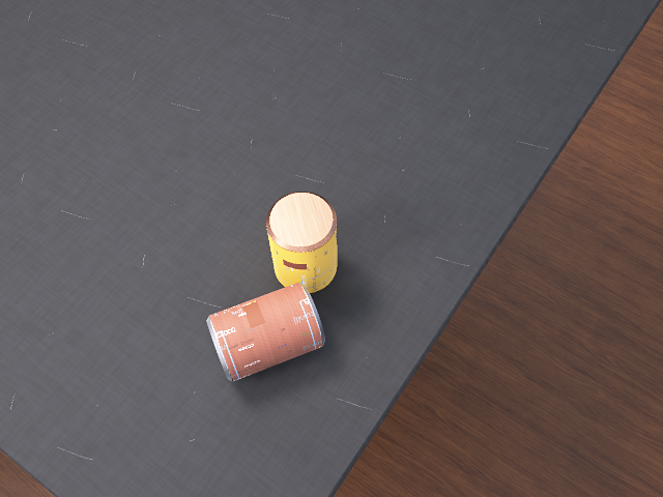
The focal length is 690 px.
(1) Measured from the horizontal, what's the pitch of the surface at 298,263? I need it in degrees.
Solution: 90
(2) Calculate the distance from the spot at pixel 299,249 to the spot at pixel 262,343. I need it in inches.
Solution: 4
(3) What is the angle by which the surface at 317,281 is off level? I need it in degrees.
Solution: 90
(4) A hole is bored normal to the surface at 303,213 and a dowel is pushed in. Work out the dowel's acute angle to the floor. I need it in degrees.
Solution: 90
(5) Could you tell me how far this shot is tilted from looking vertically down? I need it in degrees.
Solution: 28
